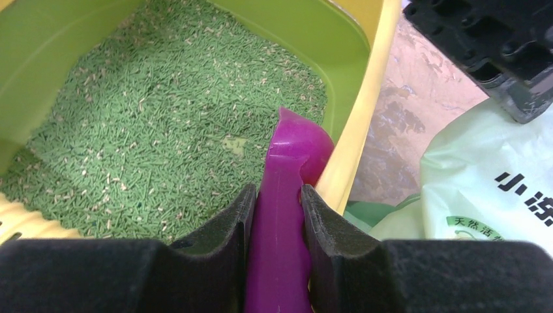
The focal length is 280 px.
> Of the two, the spot at pixel (56, 27) and the litter box at pixel (362, 111), which is closest to the camera?
the litter box at pixel (362, 111)
> As seen in the photo, which lies farther from the camera: the purple scoop at pixel (294, 147) or the spot at pixel (33, 71)?
the spot at pixel (33, 71)
> farther from camera: the spot at pixel (334, 115) or the spot at pixel (217, 163)?
the spot at pixel (334, 115)
> is the spot at pixel (409, 178) more distant from the lens than the spot at pixel (304, 207)
Write 1 for yes and 0 for no.
1
> The spot at pixel (56, 27) and the spot at pixel (117, 94): distance? No need to be exact.
~67 millimetres
